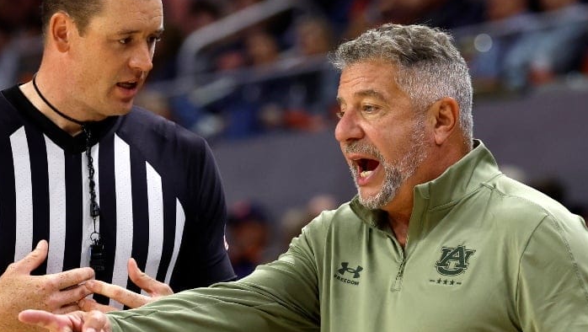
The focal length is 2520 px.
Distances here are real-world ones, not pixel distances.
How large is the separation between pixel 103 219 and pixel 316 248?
0.60 metres

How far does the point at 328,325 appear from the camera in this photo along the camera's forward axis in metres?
6.35

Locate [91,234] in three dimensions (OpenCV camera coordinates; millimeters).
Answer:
(-543, 184, 6742)

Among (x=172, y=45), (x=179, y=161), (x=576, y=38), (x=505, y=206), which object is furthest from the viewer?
(x=172, y=45)

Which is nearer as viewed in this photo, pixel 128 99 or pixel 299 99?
pixel 128 99

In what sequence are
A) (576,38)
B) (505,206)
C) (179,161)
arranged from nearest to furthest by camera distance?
(505,206)
(179,161)
(576,38)

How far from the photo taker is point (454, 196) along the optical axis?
6.09 m

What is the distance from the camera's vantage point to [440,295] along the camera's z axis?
5788 mm

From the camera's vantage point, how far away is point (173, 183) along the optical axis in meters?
7.04

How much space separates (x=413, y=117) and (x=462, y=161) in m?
0.16

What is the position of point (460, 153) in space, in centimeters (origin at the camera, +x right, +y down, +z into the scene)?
(42, -3, 631)

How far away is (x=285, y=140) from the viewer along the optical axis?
17.7 m

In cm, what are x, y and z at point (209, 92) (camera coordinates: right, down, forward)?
(-59, -51, 1755)

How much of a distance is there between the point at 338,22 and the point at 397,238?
43.4 feet

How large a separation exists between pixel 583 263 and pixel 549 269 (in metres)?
0.07

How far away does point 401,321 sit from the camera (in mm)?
5879

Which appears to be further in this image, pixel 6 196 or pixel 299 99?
pixel 299 99

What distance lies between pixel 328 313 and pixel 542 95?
9.39 metres

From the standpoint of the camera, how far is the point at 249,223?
53.9 feet

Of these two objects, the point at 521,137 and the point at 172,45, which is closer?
the point at 521,137

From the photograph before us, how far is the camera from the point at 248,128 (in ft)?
58.0

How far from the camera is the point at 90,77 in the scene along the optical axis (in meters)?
6.61

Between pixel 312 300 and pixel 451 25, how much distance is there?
10.1m
